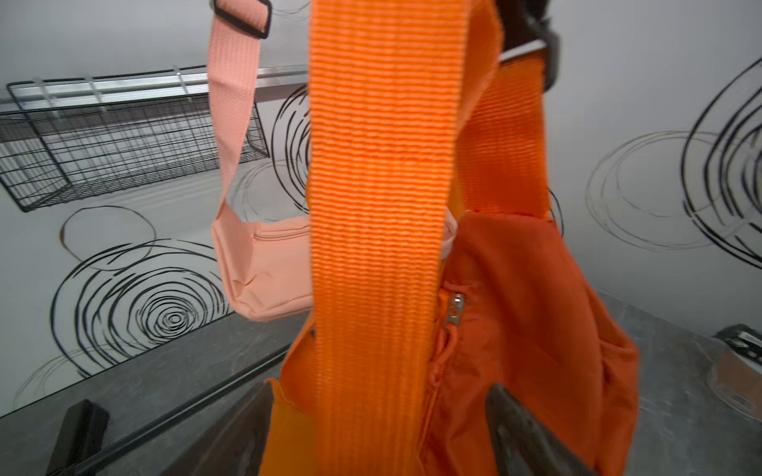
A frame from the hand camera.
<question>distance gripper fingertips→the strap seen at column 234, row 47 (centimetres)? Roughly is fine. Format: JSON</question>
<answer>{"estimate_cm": 26}</answer>
